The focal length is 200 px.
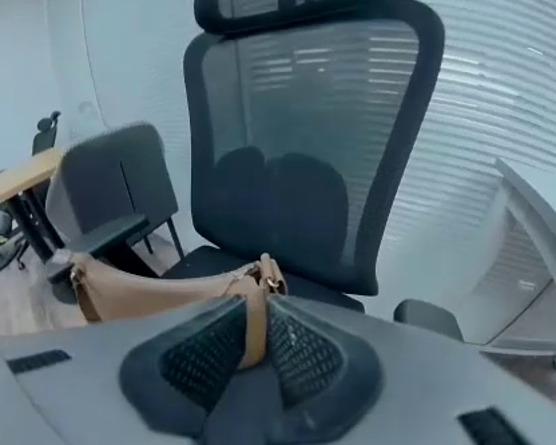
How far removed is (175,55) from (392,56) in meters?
0.653

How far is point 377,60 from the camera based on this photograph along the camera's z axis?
0.237 metres

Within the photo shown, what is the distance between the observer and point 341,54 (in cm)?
25.4

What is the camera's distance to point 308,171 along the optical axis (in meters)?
0.348

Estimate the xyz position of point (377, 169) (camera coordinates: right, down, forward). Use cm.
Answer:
(15.7, -7.9, 29.7)

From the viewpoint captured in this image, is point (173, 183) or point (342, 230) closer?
point (342, 230)

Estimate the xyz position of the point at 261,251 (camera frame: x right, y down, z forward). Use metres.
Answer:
(-0.040, 0.072, 0.495)

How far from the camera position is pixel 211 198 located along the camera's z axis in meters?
0.467

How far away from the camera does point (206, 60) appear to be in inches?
13.72

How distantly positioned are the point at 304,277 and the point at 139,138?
0.588 metres

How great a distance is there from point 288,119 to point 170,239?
45.95 inches

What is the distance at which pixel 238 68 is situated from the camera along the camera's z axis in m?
0.333

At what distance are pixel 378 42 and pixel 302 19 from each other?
0.455 feet

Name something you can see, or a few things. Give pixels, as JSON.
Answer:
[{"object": "tan strap", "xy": [254, 304]}]

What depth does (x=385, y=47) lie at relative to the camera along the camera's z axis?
22.3cm

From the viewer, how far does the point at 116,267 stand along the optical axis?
1.242 feet

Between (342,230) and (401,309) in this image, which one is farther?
(342,230)

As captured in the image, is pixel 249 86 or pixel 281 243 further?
pixel 281 243
